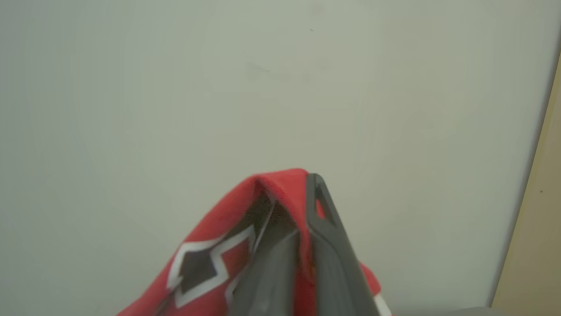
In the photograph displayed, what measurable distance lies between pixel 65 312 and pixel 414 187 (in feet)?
2.33

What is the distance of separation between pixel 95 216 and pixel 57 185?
2.82 inches

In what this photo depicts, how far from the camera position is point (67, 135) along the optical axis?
47.2cm

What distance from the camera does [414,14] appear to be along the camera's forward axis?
1.851ft

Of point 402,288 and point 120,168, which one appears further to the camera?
point 402,288

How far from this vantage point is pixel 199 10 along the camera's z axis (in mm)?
485

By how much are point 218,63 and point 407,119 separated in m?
0.40

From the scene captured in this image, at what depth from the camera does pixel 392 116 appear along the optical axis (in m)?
0.59

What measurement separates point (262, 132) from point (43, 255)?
40.8 cm

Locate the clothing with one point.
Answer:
(199, 291)

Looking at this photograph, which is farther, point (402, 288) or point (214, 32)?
point (402, 288)

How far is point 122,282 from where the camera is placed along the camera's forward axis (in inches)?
20.50

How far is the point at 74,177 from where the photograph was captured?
482 mm

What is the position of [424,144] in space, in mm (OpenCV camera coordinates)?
(319, -31, 600)

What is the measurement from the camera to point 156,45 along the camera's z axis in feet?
1.58

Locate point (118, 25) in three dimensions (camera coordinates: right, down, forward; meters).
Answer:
(-0.242, -0.199, 0.463)

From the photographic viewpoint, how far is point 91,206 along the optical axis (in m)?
0.49
